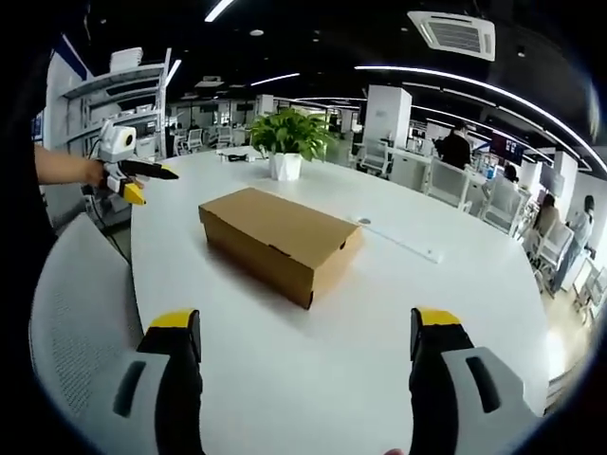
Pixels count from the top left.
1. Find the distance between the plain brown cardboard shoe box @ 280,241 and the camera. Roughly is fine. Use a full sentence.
The estimated depth of the plain brown cardboard shoe box @ 280,241 from the camera is 0.3 m.
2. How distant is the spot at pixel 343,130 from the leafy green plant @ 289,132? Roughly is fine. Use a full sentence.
A string stretched from the leafy green plant @ 289,132 to the spot at pixel 343,130 would measure 5.9 m.
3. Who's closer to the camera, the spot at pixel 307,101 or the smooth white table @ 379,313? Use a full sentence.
The nearer to the camera, of the spot at pixel 307,101 and the smooth white table @ 379,313, is the smooth white table @ 379,313.
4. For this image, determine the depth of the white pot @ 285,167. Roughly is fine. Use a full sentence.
The white pot @ 285,167 has a depth from the camera of 0.8 m.
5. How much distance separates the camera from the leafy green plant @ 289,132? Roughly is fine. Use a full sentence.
The camera depth at the leafy green plant @ 289,132 is 0.8 m.
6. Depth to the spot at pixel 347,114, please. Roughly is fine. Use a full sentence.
The camera depth at the spot at pixel 347,114 is 5.6 m.
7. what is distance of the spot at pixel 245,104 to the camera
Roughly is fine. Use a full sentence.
The distance from the camera to the spot at pixel 245,104 is 6.0 m.
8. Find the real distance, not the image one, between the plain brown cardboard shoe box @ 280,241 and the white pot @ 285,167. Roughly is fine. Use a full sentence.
Taking depth into account, the plain brown cardboard shoe box @ 280,241 and the white pot @ 285,167 are 0.6 m apart.
